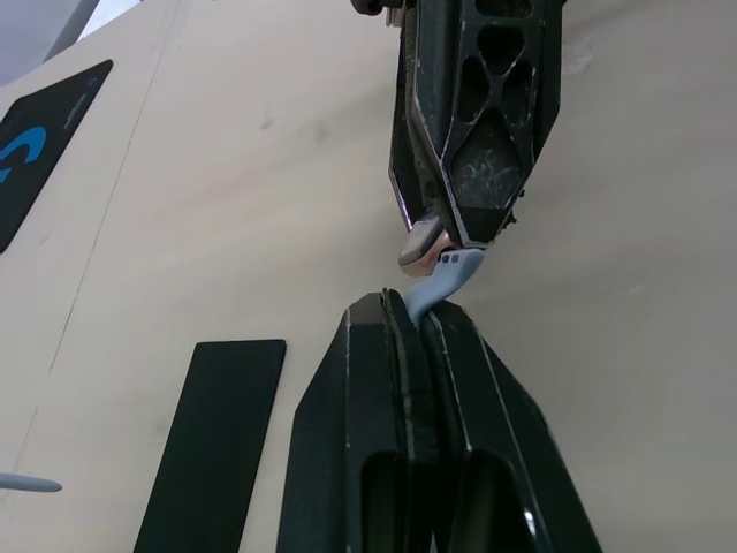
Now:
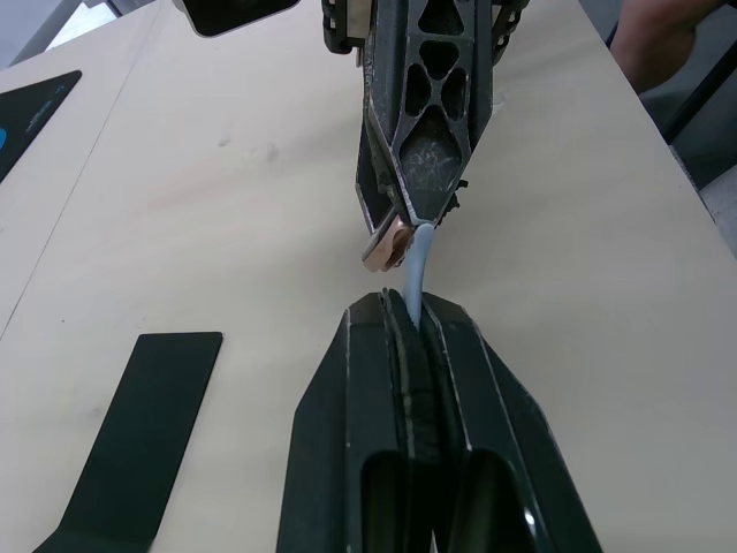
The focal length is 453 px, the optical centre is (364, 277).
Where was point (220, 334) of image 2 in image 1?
[283, 342]
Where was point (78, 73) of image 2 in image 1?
[110, 62]
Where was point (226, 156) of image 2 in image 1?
[269, 140]
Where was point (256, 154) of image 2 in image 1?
[302, 137]
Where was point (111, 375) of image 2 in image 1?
[171, 386]
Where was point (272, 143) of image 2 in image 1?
[318, 122]
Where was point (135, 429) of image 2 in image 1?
[201, 447]
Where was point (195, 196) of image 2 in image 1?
[240, 187]
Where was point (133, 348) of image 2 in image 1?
[191, 357]
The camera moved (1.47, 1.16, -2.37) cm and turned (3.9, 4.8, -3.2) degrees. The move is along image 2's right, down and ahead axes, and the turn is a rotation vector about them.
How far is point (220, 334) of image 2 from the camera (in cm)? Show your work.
Match in image 1: (283, 342)
Lens distortion: small
Corrected for the turn = (283, 342) rotated by (-3.9, -4.8, 3.2) degrees = (237, 370)
Disparity in y = 370 − 334 = 36 px
Pixels from centre = 370 − 277 = 93 px
Depth = (focal length × move down − pixels from centre × move ahead) ÷ disparity = (453 × 1.16 − 93 × (-2.37)) ÷ 36 = (525.48 − (-220.41)) ÷ 36 = 745.89 ÷ 36 = 20.7 cm
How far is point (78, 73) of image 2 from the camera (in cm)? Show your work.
Match in image 1: (110, 62)
Lens distortion: small
Corrected for the turn = (110, 62) rotated by (-3.9, -4.8, 3.2) degrees = (79, 74)
Disparity in x = 79 − 78 = 1 px, too small to triangulate
Depth ≈ 50.1 cm
